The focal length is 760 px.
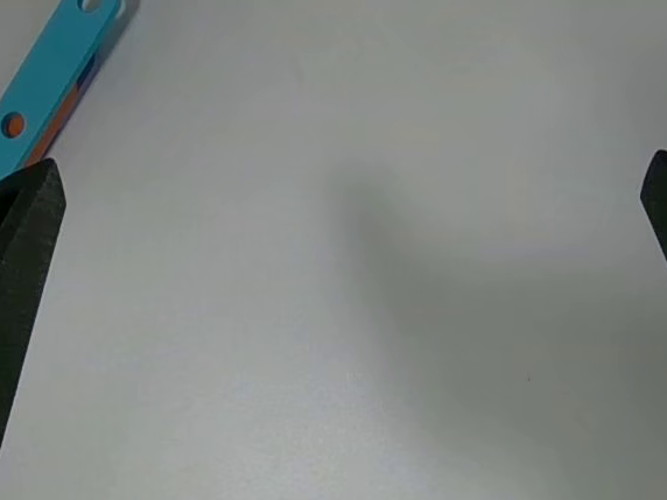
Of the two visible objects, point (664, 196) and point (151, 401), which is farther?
point (151, 401)

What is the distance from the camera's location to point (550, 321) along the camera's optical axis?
21.8 centimetres

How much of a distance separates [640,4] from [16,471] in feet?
0.795

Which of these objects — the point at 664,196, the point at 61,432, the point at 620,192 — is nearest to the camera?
the point at 664,196

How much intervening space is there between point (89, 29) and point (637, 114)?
175 millimetres

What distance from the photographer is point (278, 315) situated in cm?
23.3

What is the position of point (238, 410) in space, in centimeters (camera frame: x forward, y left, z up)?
(23.2, 2.9, -4.9)

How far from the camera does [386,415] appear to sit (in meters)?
0.223

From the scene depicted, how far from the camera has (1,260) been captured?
0.096 m

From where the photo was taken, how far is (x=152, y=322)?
9.49 inches

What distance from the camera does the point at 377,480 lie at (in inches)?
8.70

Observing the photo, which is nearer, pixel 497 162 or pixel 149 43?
pixel 497 162

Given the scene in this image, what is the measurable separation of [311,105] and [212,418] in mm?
102

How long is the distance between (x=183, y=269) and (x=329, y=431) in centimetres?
6.8

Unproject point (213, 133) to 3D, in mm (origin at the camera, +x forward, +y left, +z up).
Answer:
(246, 40, 38)

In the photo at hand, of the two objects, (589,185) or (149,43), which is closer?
(589,185)

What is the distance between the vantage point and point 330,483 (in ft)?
0.734

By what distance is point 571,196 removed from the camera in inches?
8.73

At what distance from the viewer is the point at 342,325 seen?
0.229 metres

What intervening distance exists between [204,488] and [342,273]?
77mm

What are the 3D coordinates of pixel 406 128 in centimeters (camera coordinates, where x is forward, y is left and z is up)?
(23.4, -2.2, 3.7)

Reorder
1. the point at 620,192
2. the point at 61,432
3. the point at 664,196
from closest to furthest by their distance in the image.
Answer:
the point at 664,196 → the point at 620,192 → the point at 61,432

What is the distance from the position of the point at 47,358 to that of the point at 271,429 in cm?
8.0
